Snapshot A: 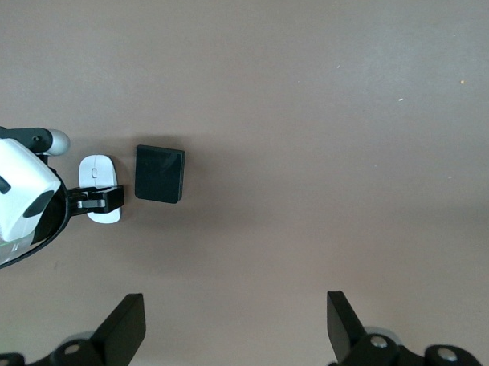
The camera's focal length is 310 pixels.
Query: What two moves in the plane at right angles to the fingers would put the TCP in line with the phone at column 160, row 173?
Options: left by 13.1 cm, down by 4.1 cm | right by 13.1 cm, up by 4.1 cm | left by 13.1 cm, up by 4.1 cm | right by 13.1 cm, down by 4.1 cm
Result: left by 13.1 cm, up by 4.1 cm
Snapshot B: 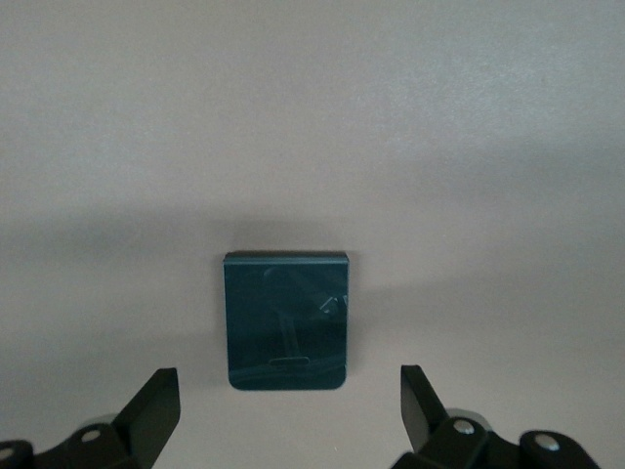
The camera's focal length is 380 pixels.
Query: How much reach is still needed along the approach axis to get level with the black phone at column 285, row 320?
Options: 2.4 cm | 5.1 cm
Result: 5.1 cm
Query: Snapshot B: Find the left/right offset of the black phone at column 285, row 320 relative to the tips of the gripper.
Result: Left by 0.5 cm.
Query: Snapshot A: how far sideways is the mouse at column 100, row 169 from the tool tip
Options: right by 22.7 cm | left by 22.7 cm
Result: left by 22.7 cm
